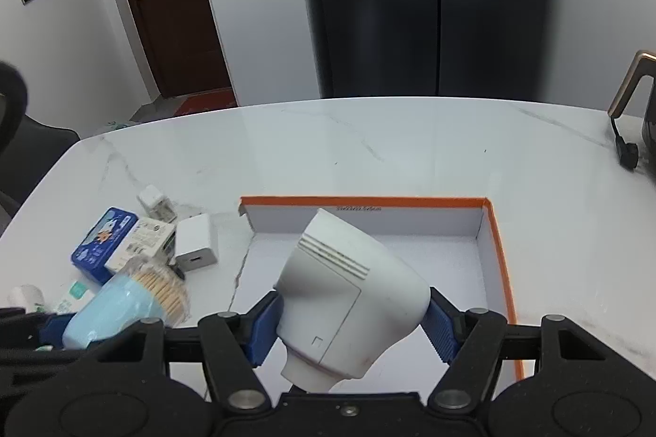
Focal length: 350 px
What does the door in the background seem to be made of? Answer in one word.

Wood

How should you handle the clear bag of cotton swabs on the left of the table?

Grip it gently and keep it upright so the swabs don't spill out.

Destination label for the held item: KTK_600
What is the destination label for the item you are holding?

It is KTK_600.

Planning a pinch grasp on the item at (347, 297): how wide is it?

around 46 mm

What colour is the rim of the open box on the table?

The rim of the box is orange.

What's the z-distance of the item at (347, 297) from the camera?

around 113 mm

